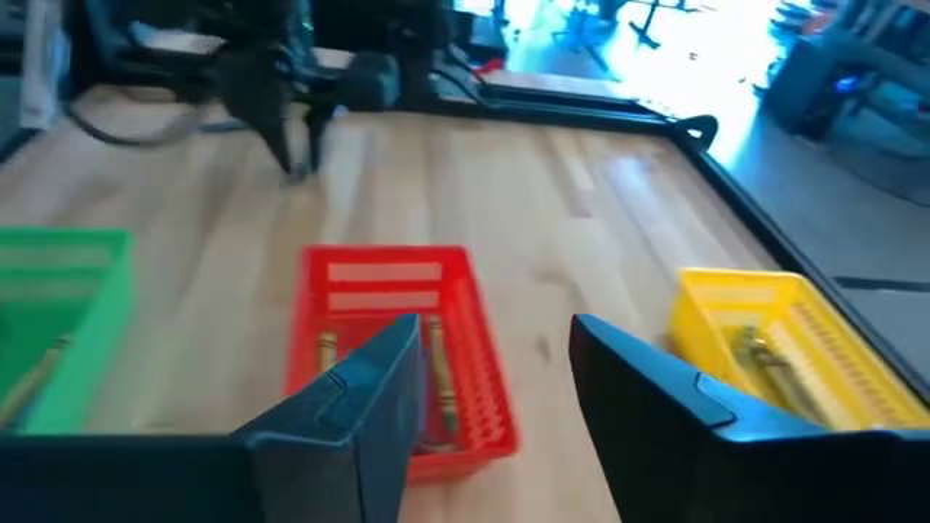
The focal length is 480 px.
Prompt: Can you tell me the distance from the gripper's fingers to the red basket near 384,301?
Response: 240 mm

